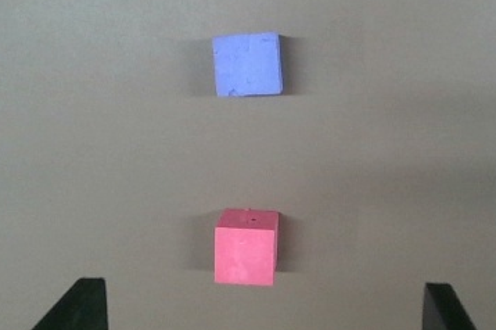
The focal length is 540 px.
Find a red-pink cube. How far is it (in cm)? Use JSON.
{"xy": [247, 248], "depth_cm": 53.9}
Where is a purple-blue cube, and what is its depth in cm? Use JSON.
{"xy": [250, 65], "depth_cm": 51.5}
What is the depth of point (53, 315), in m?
0.13
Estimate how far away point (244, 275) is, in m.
0.54
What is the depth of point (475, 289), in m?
0.60
